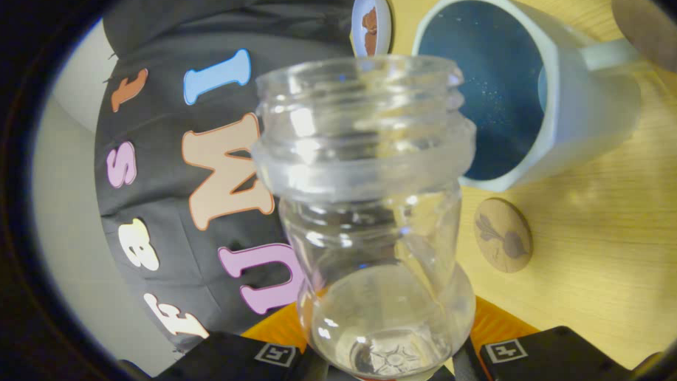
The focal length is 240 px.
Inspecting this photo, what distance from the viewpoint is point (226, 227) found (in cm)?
71.2

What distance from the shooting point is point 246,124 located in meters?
0.706

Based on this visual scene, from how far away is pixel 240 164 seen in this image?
2.330ft

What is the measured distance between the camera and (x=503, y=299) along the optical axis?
21.2 cm

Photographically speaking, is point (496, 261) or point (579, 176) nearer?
point (579, 176)

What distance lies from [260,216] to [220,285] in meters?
0.334

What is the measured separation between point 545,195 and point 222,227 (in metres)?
0.799

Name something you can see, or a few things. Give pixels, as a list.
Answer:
- clear bottle [371,213]

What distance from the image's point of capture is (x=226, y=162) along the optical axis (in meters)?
0.710

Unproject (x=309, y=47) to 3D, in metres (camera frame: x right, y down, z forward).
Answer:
(-0.127, -0.538, 0.670)

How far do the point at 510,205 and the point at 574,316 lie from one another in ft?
0.463

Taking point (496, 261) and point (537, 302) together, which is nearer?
point (537, 302)

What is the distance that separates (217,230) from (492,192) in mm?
764

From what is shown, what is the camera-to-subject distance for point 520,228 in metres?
0.166

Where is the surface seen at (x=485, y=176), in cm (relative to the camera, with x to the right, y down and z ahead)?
(5.1, -0.6, 7.3)

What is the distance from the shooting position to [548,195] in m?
0.130

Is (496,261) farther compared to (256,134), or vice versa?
(256,134)

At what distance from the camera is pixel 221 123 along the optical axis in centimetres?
70.6
